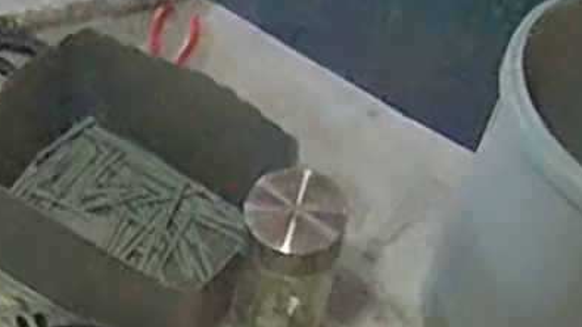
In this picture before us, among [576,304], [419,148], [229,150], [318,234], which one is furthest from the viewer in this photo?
[419,148]

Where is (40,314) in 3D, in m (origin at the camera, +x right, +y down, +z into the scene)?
(-0.194, 0.117, 0.730)

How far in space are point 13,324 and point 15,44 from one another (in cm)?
32.3

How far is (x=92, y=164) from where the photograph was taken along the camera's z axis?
84.0cm

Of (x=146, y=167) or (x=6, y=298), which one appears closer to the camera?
(x=6, y=298)

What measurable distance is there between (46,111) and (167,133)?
0.11m

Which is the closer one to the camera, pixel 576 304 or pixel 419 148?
pixel 576 304

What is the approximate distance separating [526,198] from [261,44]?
0.39 meters

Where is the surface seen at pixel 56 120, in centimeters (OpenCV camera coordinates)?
(-20.5, -3.8, 83.3)

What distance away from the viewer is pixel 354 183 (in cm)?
89.8

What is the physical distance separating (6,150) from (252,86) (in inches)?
9.78

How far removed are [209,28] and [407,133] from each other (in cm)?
22.4

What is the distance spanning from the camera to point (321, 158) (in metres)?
0.90

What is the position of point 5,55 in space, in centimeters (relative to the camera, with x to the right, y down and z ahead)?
(-28.0, -10.7, 93.1)

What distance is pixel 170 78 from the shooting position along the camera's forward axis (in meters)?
0.78

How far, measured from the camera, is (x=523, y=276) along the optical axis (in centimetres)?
73.0

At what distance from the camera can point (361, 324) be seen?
31.55 inches

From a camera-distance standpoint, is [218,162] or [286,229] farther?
[218,162]

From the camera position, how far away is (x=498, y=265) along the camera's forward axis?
2.404ft

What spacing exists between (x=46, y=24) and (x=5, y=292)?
306mm

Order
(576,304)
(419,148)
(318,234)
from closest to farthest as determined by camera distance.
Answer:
(318,234)
(576,304)
(419,148)

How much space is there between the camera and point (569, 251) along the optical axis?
0.70 m

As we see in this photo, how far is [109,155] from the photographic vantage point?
33.30 inches
